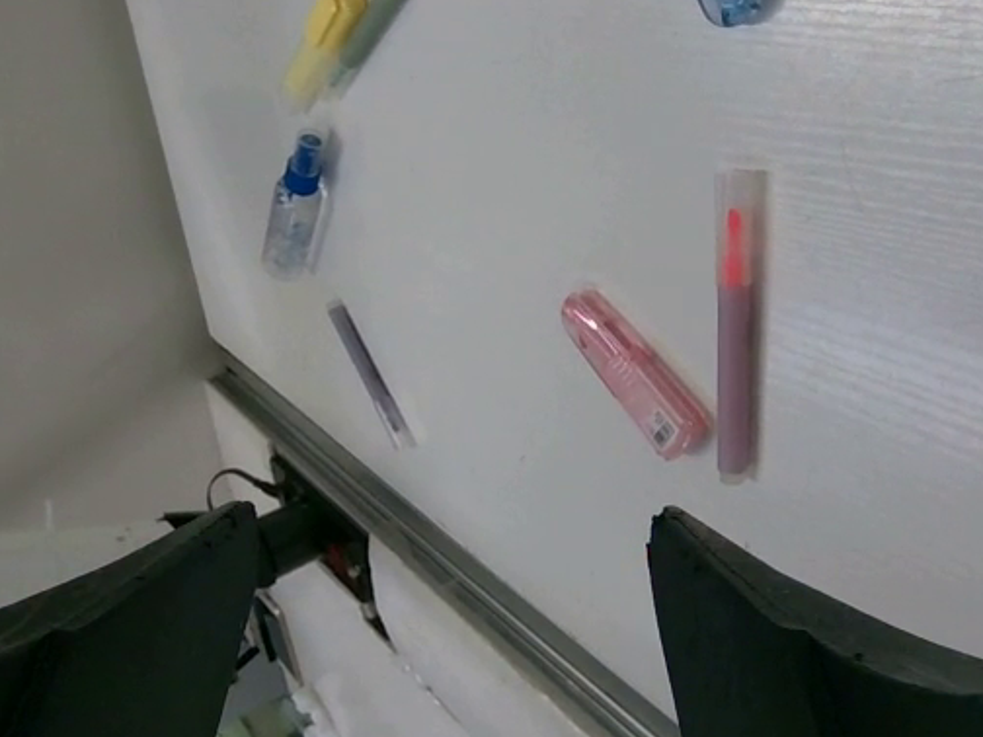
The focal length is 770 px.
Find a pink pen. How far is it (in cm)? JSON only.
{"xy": [740, 203], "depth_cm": 25.7}
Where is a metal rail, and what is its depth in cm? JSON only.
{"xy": [591, 691], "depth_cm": 46.5}
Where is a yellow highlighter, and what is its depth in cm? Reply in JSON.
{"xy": [340, 6], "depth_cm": 39.3}
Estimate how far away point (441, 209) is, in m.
0.41
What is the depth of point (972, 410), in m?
0.22
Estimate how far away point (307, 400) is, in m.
0.69
